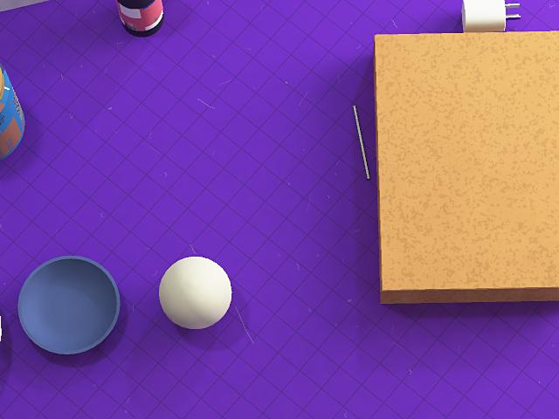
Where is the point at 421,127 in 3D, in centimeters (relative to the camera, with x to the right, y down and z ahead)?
(13.3, -7.7, 175.5)

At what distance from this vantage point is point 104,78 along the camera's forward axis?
71.96 inches

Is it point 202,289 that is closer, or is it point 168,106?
point 202,289

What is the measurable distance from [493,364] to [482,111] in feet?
0.776

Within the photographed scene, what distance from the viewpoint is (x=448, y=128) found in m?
1.754

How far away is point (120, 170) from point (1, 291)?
16.2 centimetres

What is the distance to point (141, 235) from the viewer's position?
1.777 meters

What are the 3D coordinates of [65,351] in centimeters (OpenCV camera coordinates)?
(-19.7, 13.0, 172.2)

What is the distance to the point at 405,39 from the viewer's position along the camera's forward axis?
178.3 cm

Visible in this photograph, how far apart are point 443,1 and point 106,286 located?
43.4 centimetres

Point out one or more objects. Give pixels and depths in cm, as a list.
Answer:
- plug (486, 16): 180.5 cm
- ball (195, 292): 169.0 cm

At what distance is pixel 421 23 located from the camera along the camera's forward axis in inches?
72.36

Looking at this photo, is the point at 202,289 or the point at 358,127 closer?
the point at 202,289

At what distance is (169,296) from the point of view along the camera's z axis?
1.698 meters

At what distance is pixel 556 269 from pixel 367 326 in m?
0.183

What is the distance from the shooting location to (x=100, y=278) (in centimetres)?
175.2

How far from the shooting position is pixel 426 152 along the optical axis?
1.747m
